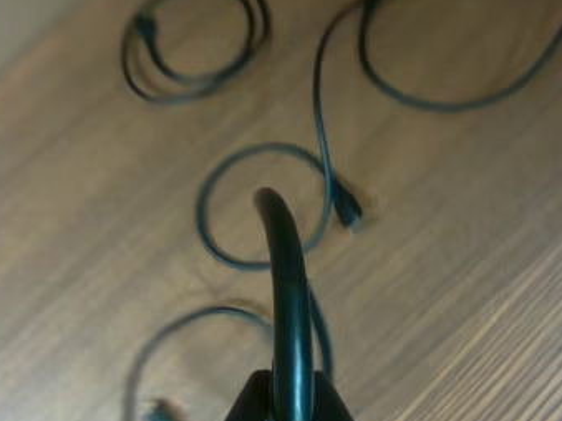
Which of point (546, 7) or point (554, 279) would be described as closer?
point (554, 279)

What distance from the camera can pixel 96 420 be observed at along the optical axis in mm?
442

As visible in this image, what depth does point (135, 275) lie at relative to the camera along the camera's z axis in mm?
472

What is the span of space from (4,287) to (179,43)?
0.925 feet

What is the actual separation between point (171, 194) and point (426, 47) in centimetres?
26.8

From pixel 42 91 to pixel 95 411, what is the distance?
0.315 metres

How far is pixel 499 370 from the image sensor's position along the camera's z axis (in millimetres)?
399

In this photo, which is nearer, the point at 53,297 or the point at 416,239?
the point at 416,239

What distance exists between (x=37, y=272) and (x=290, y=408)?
0.471m

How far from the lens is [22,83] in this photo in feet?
1.811

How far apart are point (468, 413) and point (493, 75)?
0.281 m

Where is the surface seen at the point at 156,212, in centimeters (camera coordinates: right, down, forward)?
(-11.1, 0.2, 48.4)

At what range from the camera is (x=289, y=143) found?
0.481 meters

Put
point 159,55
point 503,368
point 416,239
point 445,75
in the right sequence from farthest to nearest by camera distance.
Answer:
point 159,55, point 445,75, point 416,239, point 503,368

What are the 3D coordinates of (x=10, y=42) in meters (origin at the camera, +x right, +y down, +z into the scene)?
(-0.276, -0.173, 0.549)

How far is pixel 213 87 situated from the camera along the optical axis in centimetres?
51.1

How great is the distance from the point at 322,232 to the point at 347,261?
0.032 m

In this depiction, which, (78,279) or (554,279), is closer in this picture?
(554,279)

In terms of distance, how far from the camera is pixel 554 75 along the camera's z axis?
1.490 feet

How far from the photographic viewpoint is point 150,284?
0.467m

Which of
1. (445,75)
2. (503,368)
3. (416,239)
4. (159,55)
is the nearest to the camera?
(503,368)

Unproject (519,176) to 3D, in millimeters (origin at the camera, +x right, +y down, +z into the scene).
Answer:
(196, -28, 436)

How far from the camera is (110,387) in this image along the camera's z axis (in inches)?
17.65
